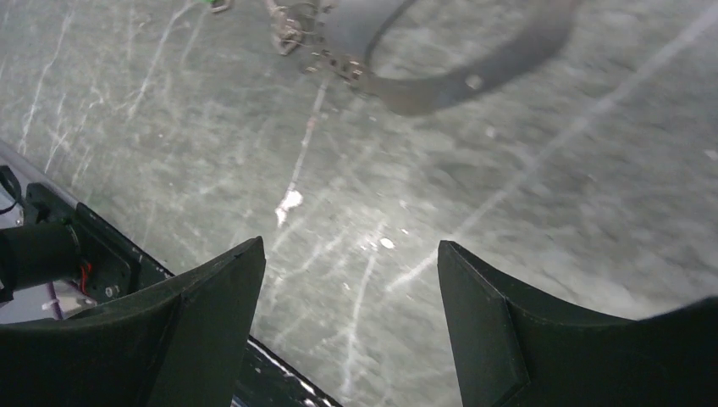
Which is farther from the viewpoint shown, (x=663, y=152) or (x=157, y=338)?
(x=663, y=152)

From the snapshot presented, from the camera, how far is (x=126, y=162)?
356mm

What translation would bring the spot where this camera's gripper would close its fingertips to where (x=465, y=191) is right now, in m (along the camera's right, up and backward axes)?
(0.065, 0.025, -0.069)

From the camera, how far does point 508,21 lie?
0.198m

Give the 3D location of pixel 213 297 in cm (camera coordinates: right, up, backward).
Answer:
(-4.1, -2.6, -9.9)

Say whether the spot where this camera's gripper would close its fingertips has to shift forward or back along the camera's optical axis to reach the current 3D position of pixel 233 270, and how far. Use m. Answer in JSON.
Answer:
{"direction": "back", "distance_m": 0.036}

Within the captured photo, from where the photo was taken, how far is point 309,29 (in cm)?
25.1

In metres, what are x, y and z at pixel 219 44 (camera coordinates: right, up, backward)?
(-0.115, 0.124, -0.288)

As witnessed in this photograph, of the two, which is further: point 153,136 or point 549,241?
point 153,136

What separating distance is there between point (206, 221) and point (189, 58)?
0.138 m

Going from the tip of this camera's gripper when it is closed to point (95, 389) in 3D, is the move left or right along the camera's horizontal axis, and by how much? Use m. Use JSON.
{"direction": "left", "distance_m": 0.037}

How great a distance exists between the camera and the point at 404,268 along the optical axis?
0.792 ft

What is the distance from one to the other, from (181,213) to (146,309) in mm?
281

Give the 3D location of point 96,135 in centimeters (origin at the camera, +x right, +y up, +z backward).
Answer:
(-27.7, 6.8, -37.3)

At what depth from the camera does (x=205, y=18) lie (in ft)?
0.954

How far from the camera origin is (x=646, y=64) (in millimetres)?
174

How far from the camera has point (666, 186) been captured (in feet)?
0.579

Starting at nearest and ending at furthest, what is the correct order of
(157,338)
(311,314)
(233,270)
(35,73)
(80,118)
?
(157,338), (233,270), (311,314), (80,118), (35,73)

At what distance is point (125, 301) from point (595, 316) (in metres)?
0.103

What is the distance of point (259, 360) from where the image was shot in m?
0.308

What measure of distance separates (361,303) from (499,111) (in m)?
0.154

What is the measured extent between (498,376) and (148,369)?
0.073 meters

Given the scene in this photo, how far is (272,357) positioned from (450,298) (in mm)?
226

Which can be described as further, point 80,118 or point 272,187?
point 80,118

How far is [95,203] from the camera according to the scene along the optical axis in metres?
0.389

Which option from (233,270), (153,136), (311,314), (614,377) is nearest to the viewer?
(614,377)

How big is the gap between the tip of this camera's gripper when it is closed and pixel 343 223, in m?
0.109
